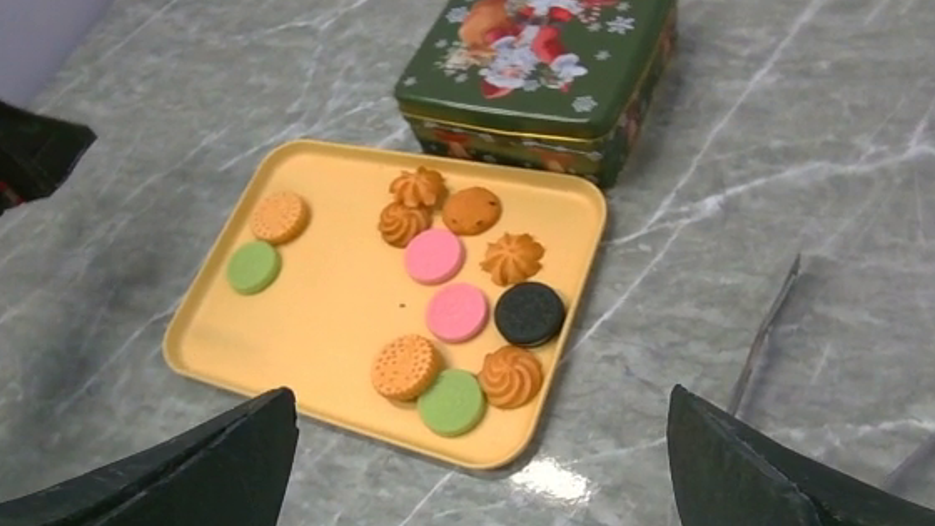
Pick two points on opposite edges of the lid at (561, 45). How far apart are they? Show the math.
Physical size ≈ 17.3 cm
Edge pixels: (424, 41), (654, 48)
Size in pixels = √((654 − 424)² + (48 − 41)²) = 230 px
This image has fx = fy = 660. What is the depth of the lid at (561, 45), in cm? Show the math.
Distance from the camera = focal length × physical size / size in pixels = 660 × 17.3 / 230 = 49.6 cm
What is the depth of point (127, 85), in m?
0.69
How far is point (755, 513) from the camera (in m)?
0.10
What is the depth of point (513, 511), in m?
0.40
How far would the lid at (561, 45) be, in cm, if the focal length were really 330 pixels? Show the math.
Distance from the camera = focal length × physical size / size in pixels = 330 × 17.3 / 230 = 24.8 cm
